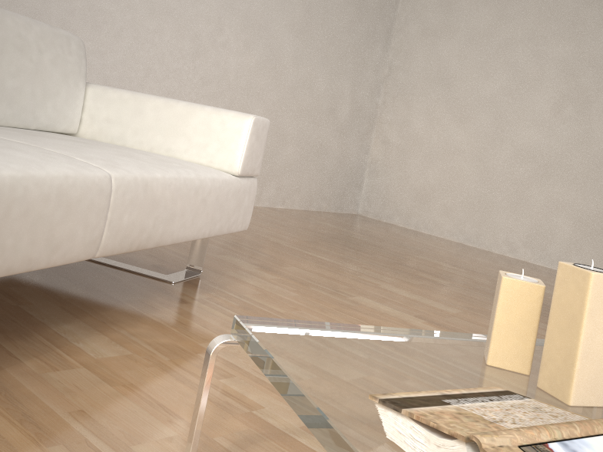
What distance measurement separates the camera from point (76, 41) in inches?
89.6

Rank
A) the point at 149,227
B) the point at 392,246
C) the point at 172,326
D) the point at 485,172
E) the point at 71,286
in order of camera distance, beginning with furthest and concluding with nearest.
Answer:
1. the point at 485,172
2. the point at 392,246
3. the point at 71,286
4. the point at 172,326
5. the point at 149,227

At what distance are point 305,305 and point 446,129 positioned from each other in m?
3.25

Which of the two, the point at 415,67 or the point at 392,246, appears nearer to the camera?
the point at 392,246

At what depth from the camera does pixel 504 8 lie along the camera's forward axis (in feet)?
15.9

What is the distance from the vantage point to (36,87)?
81.4 inches

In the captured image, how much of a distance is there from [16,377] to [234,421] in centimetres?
41

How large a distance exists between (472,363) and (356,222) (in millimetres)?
3997

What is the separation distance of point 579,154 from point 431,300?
7.64ft

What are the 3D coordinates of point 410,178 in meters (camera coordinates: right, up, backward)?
(0.88, 0.38, -5.39)

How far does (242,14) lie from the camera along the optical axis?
4.31 meters

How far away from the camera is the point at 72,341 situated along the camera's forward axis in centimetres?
157

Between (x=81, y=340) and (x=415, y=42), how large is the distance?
14.5 ft

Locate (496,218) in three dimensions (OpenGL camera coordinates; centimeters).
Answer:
(142, 5, -490)

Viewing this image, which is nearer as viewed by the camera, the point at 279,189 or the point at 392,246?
the point at 392,246

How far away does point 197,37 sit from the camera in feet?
13.5

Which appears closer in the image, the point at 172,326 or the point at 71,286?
the point at 172,326

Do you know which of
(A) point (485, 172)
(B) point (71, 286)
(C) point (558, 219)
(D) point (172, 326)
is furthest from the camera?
(A) point (485, 172)

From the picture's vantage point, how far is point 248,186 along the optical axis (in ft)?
7.38

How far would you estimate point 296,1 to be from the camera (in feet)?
15.2

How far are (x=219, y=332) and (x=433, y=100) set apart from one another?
387 centimetres

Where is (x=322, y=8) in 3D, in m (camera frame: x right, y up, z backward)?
(0.15, 1.62, -4.84)

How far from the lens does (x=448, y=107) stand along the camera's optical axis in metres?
5.17
